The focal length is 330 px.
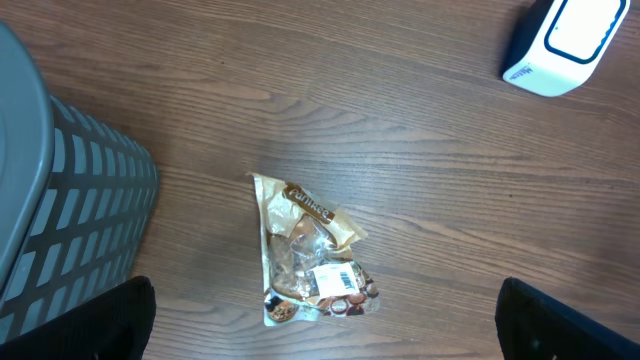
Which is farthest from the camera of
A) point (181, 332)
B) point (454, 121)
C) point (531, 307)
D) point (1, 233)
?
point (454, 121)

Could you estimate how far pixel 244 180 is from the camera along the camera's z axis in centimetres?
42.0

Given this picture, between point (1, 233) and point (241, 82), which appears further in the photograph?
point (241, 82)

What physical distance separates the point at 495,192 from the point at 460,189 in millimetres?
52

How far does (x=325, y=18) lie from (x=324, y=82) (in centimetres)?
8.7

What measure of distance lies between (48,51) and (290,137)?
318 millimetres

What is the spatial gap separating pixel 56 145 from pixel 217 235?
0.822 ft

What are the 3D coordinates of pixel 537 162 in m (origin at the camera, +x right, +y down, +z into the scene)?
(0.309, -0.027, 0.461)

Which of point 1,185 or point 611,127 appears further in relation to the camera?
point 611,127

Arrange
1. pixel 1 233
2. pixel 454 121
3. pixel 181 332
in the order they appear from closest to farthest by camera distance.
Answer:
pixel 1 233 → pixel 181 332 → pixel 454 121

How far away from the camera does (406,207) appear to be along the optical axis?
1.447ft

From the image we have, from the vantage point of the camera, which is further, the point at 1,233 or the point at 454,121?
the point at 454,121

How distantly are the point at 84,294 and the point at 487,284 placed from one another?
0.472 meters

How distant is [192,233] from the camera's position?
0.413m

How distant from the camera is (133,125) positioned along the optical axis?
0.408 meters

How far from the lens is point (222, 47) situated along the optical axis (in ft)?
1.381

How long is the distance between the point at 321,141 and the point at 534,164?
12.10 inches

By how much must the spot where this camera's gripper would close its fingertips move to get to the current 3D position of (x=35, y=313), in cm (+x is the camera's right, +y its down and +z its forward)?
(-18.6, 5.3, 11.5)

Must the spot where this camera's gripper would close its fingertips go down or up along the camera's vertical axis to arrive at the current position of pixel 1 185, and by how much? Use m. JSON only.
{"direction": "up", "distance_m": 0.032}

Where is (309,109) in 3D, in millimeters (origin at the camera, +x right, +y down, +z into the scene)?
(-17, -95, 431)

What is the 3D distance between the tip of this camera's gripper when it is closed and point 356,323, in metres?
0.374

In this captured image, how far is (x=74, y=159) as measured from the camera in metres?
0.202

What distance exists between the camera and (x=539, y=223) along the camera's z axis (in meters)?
0.460

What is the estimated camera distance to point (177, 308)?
16.13 inches

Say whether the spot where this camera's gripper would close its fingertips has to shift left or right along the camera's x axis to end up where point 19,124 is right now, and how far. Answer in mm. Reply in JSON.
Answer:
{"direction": "left", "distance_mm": 137}

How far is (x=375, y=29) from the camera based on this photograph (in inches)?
17.38

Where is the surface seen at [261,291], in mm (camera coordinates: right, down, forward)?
(-78, 143, 420)
